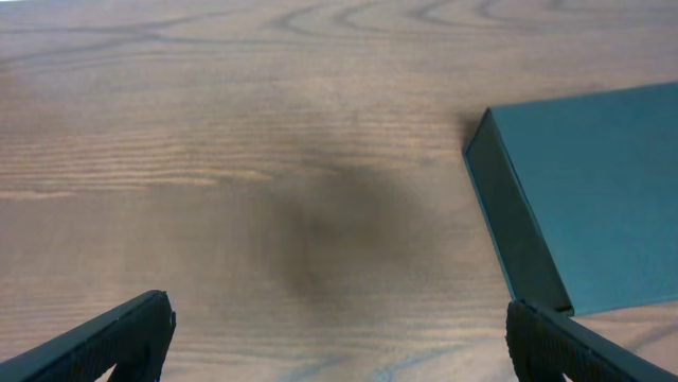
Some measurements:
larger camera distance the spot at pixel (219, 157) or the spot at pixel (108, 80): spot at pixel (108, 80)
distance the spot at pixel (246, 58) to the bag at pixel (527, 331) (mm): Not visible.
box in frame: Y.
